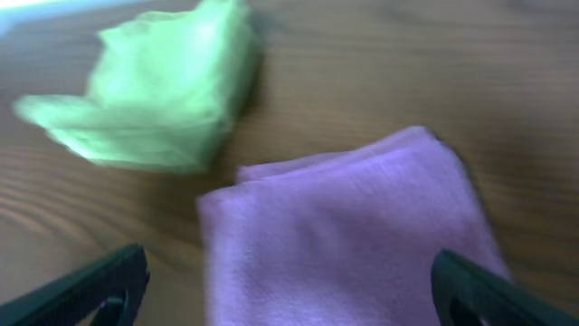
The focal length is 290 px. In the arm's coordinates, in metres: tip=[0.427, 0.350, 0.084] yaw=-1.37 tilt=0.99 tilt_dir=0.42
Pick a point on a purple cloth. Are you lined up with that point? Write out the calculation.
Purple cloth: at (332, 226)
Where the gripper would land if it went straight down: (336, 295)
Error right in the picture ≈ 0.001 m
Error up in the picture ≈ 0.040 m
Picture right, in the arm's axes = (cos(yaw), sin(yaw)) = (cos(-1.37), sin(-1.37)) = (0.199, -0.980)
Picture up, in the arm's axes = (-sin(yaw), cos(yaw)) = (0.980, 0.199)
Move = error right × picture right + error up × picture up = 0.001 × (0.199, -0.980) + 0.040 × (0.980, 0.199) = (0.039, 0.007) m
New position = tip + move = (0.427, 0.350) + (0.039, 0.007) = (0.466, 0.357) m
Distance to move = √(0.039² + 0.007²) = 0.040 m
Lined up (within 0.02 m)? 0.040 ≥ 0.02, so no
